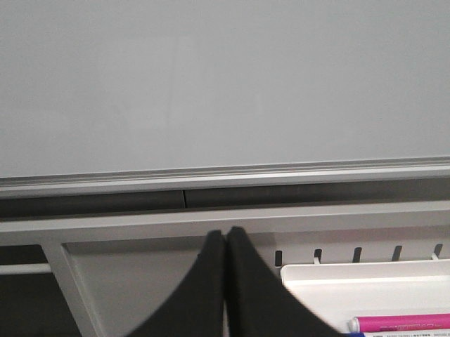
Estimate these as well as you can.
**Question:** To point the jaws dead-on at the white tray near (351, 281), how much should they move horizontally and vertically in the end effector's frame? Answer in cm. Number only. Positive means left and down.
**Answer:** [-13.5, 18.0]

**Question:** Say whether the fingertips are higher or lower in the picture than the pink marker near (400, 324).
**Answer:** higher

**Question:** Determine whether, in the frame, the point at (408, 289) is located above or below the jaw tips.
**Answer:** below

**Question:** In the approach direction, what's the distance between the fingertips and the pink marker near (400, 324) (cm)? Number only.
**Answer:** 15.0

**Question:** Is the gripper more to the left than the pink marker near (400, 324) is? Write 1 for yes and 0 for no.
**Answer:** 1

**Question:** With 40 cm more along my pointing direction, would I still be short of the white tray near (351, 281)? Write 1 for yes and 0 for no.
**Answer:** 0

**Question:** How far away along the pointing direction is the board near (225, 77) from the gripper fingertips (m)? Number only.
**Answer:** 0.164

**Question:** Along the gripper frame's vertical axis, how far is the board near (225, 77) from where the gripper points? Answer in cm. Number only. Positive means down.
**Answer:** -3.9

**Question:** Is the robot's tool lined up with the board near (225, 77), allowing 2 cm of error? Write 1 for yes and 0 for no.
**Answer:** 0

